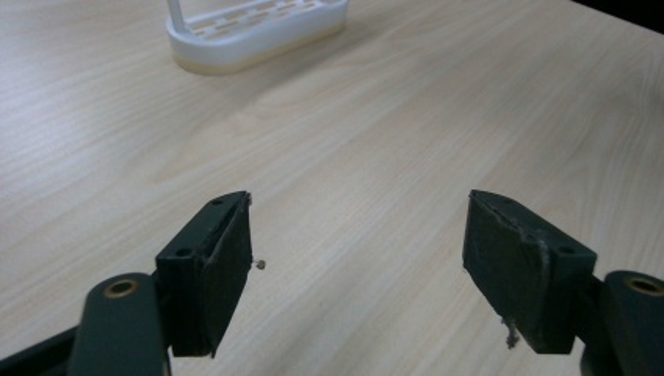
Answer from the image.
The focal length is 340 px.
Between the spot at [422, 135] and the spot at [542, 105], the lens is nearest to the spot at [422, 135].
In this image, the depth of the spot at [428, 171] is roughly 218 mm.
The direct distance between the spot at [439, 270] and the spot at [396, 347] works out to 46 mm.
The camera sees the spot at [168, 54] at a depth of 267 mm.
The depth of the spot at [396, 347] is 149 mm.
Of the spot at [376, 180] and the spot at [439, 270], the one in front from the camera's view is the spot at [439, 270].
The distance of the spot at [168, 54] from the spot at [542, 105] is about 306 mm.
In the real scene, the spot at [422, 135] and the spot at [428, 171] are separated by 34 mm, point to point.
